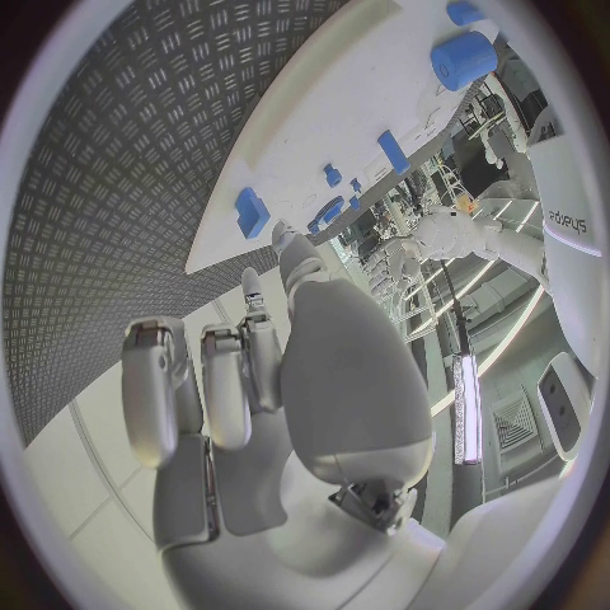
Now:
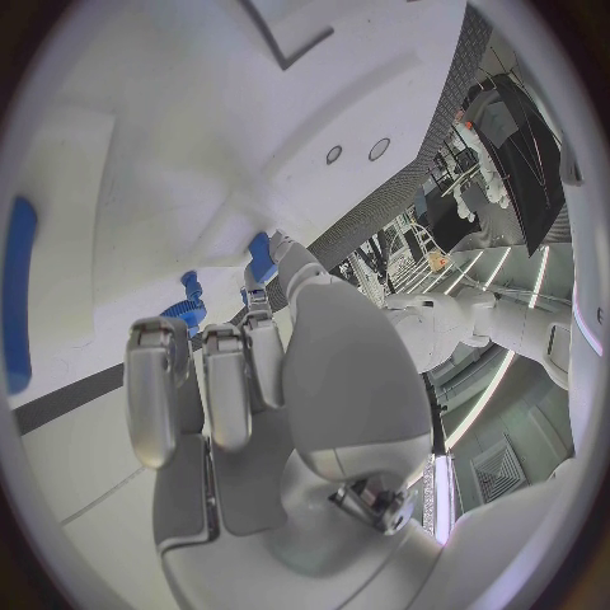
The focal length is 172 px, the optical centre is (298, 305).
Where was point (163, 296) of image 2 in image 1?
[339, 188]
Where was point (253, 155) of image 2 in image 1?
[399, 138]
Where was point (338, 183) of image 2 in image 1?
[411, 145]
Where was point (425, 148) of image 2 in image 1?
[450, 121]
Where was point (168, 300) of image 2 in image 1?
[337, 192]
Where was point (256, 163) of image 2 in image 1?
[398, 140]
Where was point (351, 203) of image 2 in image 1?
[411, 153]
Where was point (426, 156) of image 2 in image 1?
[451, 124]
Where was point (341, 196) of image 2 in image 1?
[409, 150]
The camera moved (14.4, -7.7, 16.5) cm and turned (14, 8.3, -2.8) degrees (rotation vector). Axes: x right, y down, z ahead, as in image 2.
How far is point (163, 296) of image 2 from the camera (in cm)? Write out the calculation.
Match in image 1: (339, 188)
Lens distortion: too large to triangulate
Depth by eye ≈ 11.6 cm
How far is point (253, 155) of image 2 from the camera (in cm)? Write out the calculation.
Match in image 1: (399, 138)
Lens distortion: too large to triangulate
Depth by eye ≈ 7.0 cm
